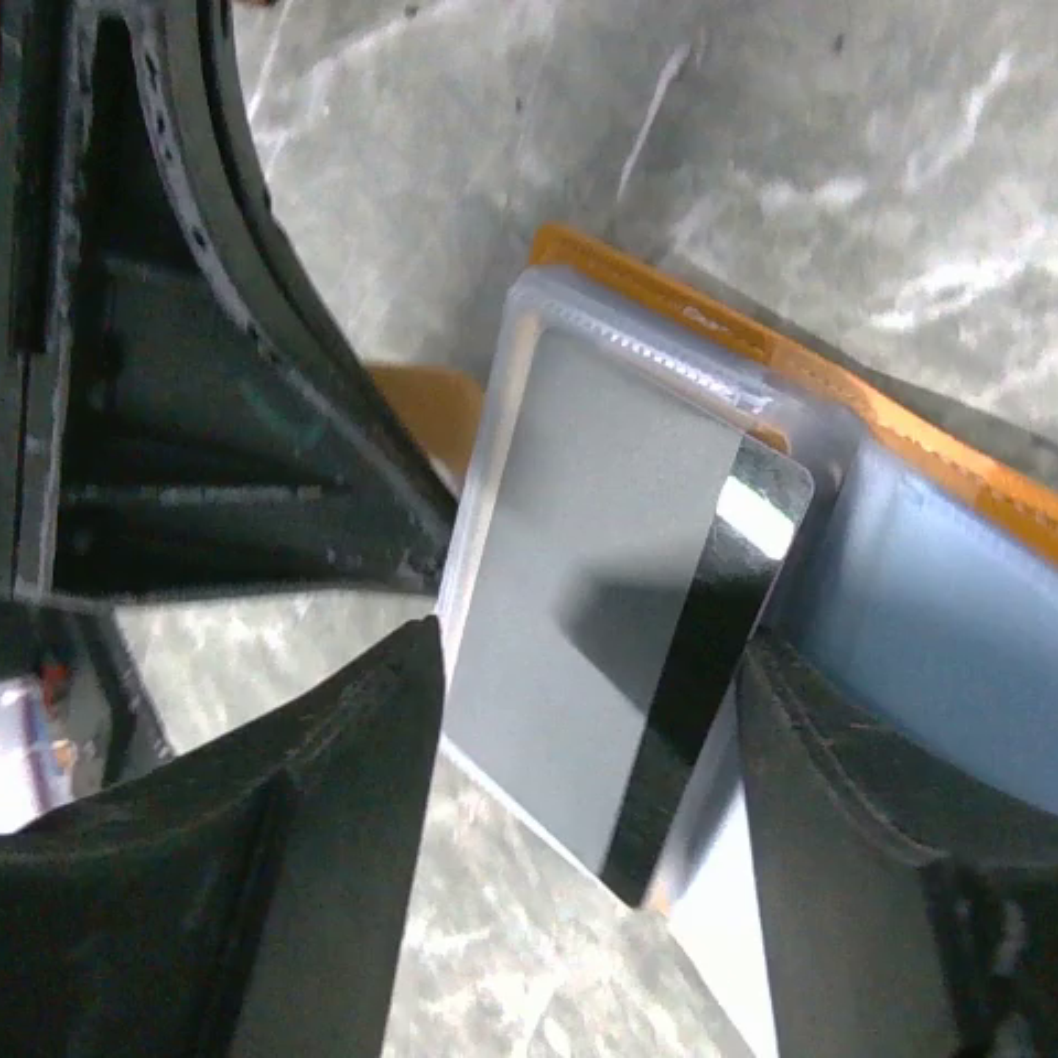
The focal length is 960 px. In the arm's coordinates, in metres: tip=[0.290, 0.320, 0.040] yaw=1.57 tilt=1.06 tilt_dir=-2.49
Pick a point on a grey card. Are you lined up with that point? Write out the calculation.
Grey card: at (585, 532)
Spot straight below the gripper: (633, 634)
Gap right in the image ≈ -0.010 m
Gap up in the image ≈ 0.016 m
Image right, in the arm's axes = (cos(yaw), sin(yaw)) = (cos(1.57), sin(1.57)) = (0.001, 1.000)
Image up, in the arm's axes = (-sin(yaw), cos(yaw)) = (-1.000, 0.001)
Move = gap right × image right + gap up × image up = -0.010 × (0.001, 1.000) + 0.016 × (-1.000, 0.001) = (-0.016, -0.010) m
Goal = tip + move = (0.290, 0.320) + (-0.016, -0.010) = (0.274, 0.310) m
Distance to move = √((-0.016)² + (-0.010)²) = 0.019 m
Lined up (within 0.02 m)? 0.019 < 0.02, so yes
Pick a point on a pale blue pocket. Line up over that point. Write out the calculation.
Pale blue pocket: at (1037, 649)
Spot straight below the gripper: (633, 634)
Gap right in the image ≈ 0.063 m
Gap up in the image ≈ 0.007 m
Image right, in the arm's axes = (cos(yaw), sin(yaw)) = (cos(1.57), sin(1.57)) = (0.001, 1.000)
Image up, in the arm's axes = (-sin(yaw), cos(yaw)) = (-1.000, 0.001)
Move = gap right × image right + gap up × image up = 0.063 × (0.001, 1.000) + 0.007 × (-1.000, 0.001) = (-0.007, 0.063) m
Goal = tip + move = (0.290, 0.320) + (-0.007, 0.063) = (0.283, 0.383) m
Distance to move = √((-0.007)² + 0.063²) = 0.063 m
Lined up to begin with (within 0.02 m)? 0.063 ≥ 0.02, so no
